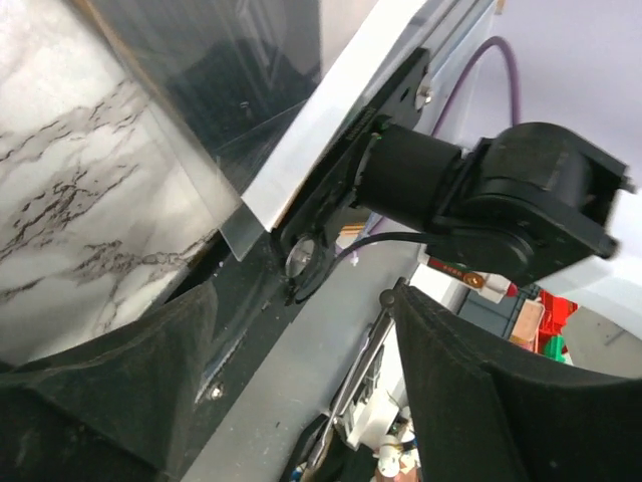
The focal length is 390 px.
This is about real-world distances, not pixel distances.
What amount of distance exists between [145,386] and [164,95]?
8.5 centimetres

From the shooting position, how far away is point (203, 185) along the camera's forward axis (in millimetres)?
156

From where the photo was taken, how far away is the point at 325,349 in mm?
444

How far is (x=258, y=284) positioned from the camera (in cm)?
23.5

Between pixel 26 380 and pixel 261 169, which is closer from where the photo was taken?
pixel 26 380

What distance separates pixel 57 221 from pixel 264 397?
261 millimetres

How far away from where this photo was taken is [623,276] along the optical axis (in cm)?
19.4

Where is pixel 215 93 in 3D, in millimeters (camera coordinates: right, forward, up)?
(-38, 137, 53)

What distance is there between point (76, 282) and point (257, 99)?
0.094 meters

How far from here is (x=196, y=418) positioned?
0.770 ft

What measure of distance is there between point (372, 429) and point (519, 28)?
31.67 inches

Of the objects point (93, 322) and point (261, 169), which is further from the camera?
point (261, 169)

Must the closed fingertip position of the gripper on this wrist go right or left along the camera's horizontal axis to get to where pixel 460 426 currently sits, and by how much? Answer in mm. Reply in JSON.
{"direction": "right", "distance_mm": 35}

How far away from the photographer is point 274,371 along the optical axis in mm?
325

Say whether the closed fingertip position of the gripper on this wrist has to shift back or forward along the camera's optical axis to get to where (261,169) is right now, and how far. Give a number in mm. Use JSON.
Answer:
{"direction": "forward", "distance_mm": 30}

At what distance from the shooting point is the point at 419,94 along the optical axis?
31.6cm

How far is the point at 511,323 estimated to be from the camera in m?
2.067

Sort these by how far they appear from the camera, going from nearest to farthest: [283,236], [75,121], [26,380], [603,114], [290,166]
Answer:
[26,380] < [75,121] < [290,166] < [283,236] < [603,114]

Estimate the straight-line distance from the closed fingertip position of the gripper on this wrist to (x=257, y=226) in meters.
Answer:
0.064

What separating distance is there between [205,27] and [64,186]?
64mm

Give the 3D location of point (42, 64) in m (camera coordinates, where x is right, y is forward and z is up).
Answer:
(-0.066, 0.091, 0.042)

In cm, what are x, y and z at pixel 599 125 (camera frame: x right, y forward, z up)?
(33.0, 46.4, 14.4)

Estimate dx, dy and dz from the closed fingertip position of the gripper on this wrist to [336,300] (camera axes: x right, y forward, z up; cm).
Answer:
(1.9, 24.7, -3.6)

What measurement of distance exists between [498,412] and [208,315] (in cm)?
10.0

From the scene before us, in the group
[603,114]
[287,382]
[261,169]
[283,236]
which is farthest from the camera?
[603,114]

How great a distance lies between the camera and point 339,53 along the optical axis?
19.5 cm

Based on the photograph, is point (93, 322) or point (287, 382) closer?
point (93, 322)
